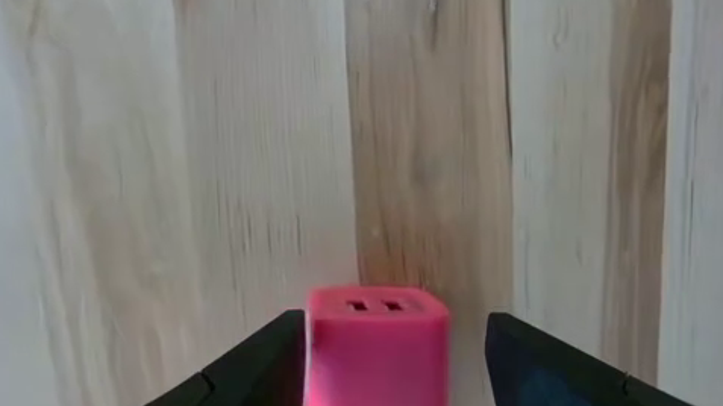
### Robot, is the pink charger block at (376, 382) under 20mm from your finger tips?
Yes

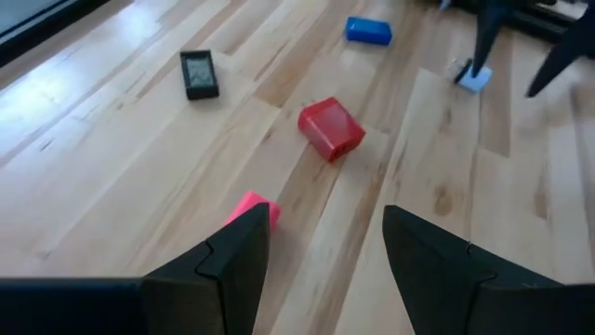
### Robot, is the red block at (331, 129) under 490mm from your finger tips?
Yes

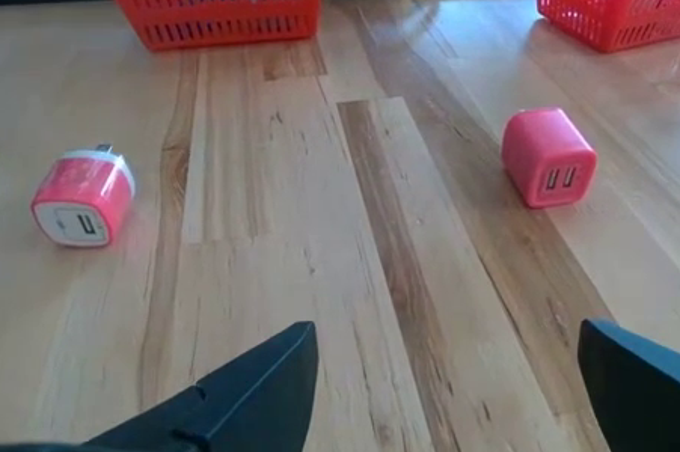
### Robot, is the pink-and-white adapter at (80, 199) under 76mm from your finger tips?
No

